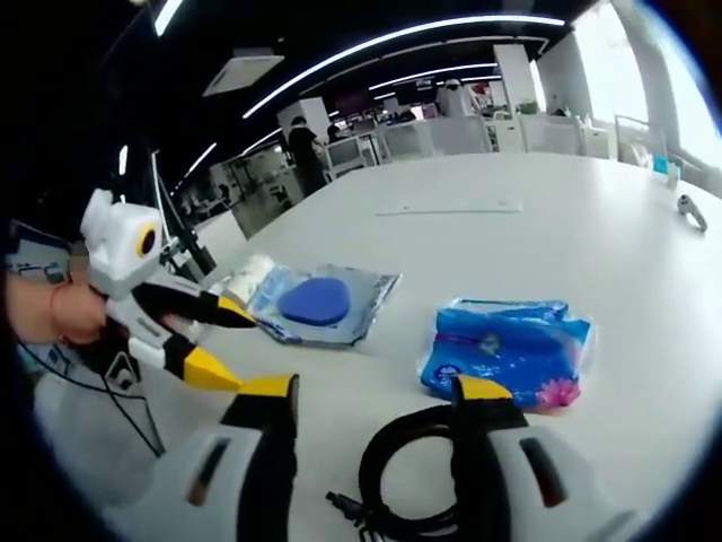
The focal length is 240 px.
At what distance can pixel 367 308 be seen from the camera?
249 mm

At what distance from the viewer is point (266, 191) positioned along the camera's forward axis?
14.893 ft

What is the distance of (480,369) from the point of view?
160 mm

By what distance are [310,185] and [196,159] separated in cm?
343.3

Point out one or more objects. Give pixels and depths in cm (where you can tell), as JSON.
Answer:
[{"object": "coiled black cable", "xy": [417, 474]}, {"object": "long thin strip", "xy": [451, 209], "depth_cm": 42.7}, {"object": "blue packet", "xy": [508, 350], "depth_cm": 16.0}, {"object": "clear printed bag", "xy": [322, 302]}, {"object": "white patterned roll", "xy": [247, 278], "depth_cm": 33.1}]

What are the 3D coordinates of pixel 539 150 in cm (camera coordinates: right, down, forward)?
(97.0, -71.0, 95.9)

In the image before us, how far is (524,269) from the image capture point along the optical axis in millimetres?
243

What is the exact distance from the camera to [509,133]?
205.5 centimetres

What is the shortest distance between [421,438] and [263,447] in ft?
0.423

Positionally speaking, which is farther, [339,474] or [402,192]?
[402,192]

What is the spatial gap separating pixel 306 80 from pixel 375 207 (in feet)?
17.971

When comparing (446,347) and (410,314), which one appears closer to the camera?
(446,347)

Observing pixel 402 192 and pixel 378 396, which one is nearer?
pixel 378 396

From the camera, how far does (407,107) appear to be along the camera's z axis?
8.617 ft

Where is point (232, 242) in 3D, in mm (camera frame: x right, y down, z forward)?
(-1226, -289, 1844)

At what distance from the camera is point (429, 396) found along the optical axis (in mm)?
166

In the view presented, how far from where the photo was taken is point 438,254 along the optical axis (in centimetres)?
32.0

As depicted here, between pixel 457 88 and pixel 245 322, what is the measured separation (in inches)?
108.88
